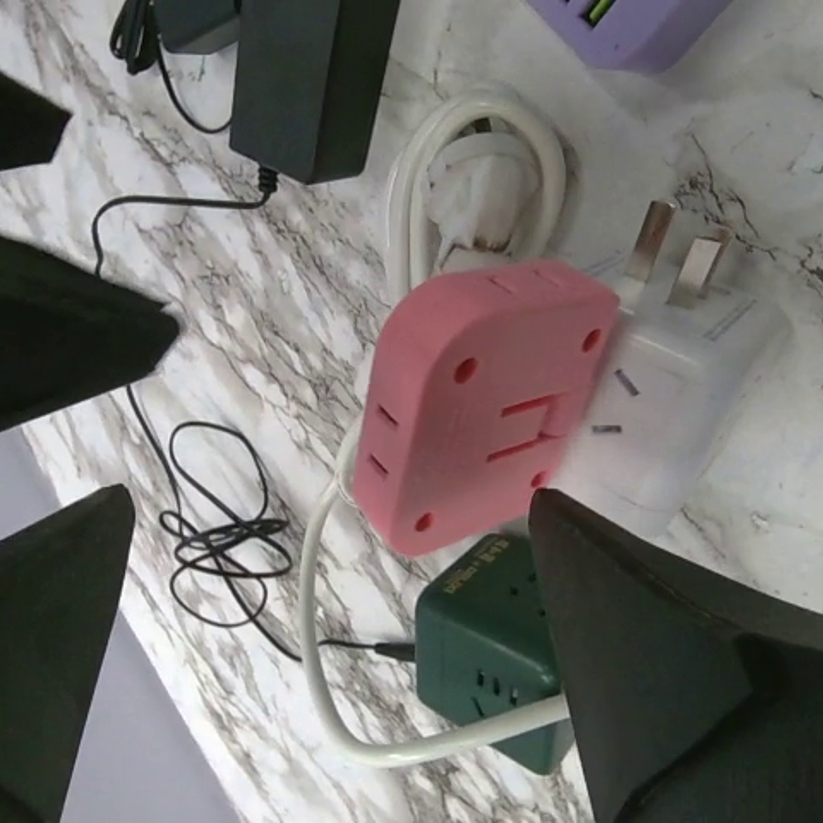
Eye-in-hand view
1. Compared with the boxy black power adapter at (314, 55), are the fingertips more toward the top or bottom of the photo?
bottom
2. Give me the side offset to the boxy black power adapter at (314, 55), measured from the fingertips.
left 0.8 cm
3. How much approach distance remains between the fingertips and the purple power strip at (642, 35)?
8.6 cm
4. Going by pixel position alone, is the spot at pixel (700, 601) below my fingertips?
yes
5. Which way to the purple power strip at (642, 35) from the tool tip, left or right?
right
